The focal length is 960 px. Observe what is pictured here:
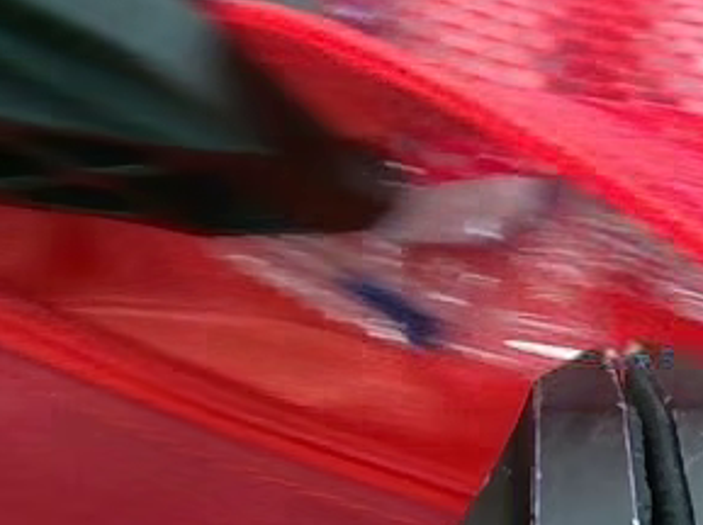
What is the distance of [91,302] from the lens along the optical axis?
12.5 centimetres

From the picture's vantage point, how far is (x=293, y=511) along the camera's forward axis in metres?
0.11

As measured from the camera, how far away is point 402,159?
0.12 meters

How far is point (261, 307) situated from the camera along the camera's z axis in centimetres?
12.3

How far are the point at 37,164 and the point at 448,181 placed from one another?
46mm

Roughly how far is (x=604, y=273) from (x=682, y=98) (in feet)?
0.10

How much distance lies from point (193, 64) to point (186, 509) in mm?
51

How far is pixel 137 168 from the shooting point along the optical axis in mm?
105

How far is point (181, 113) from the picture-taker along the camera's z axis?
0.10m

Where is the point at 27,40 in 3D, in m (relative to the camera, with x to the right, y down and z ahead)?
(-0.028, -0.020, 0.092)

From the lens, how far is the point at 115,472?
117 millimetres

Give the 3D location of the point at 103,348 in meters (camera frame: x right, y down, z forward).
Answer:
(-0.030, 0.011, 0.123)

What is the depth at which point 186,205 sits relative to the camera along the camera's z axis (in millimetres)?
114

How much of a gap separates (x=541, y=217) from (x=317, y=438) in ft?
0.13

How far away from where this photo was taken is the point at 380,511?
0.11 m

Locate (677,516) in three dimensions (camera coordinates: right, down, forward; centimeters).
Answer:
(2.3, 1.8, 6.3)

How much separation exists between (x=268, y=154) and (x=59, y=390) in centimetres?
4.1
